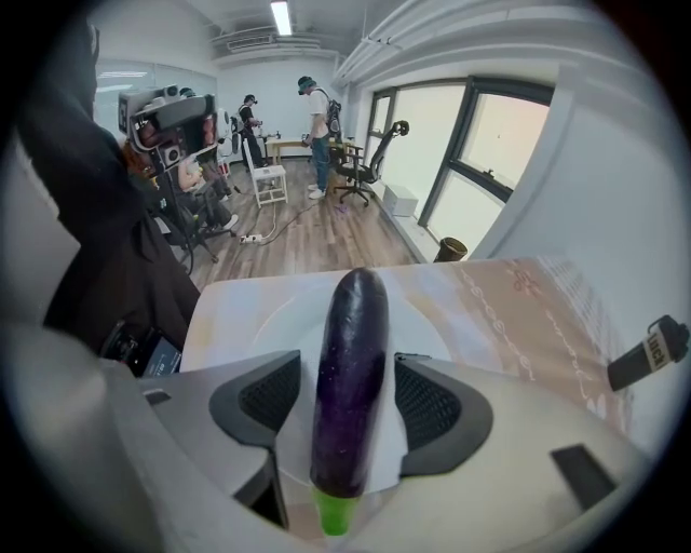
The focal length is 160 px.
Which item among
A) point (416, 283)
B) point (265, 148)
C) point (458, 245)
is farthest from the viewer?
point (265, 148)

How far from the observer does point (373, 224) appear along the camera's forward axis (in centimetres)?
201.4

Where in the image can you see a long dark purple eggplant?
(348,379)

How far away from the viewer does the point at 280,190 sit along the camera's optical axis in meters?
2.262

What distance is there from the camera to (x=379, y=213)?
7.365 feet

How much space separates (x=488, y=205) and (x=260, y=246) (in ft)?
7.011

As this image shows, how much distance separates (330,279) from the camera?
17.0 cm

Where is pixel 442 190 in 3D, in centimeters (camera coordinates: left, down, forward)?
(-106.8, -90.5, 155.5)

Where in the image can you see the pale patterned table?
[507, 314]

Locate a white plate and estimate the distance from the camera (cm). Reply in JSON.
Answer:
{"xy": [271, 325], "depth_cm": 11.8}

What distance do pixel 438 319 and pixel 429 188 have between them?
2.129m

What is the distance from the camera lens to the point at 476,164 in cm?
108.3

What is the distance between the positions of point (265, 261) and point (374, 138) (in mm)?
3434

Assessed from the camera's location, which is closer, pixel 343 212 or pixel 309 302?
pixel 309 302

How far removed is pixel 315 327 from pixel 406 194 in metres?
2.281

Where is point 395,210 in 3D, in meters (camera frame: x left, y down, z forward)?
(-0.647, -0.811, 2.018)

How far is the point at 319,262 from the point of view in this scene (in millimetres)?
1455

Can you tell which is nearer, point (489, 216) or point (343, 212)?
point (489, 216)

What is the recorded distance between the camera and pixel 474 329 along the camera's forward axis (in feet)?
0.478

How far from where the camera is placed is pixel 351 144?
2199 mm
